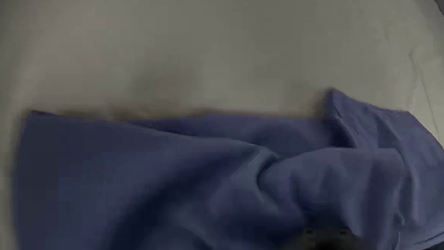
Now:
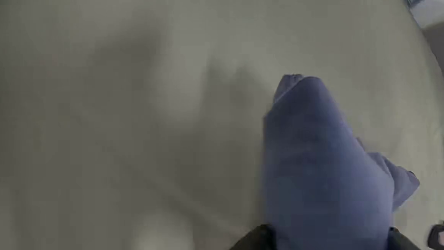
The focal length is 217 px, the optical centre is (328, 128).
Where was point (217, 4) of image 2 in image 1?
out of view
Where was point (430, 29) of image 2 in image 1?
out of view
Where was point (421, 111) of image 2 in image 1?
[387, 21]
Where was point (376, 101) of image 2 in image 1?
out of view
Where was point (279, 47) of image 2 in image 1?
out of view
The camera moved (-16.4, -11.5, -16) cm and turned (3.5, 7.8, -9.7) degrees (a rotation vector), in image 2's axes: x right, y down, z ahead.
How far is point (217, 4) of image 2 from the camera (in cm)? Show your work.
In image 1: out of view, so can't triangulate
Depth ≈ 12.9 cm
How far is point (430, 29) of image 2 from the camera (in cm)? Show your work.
In image 1: out of view, so can't triangulate
Depth ≈ 120.5 cm
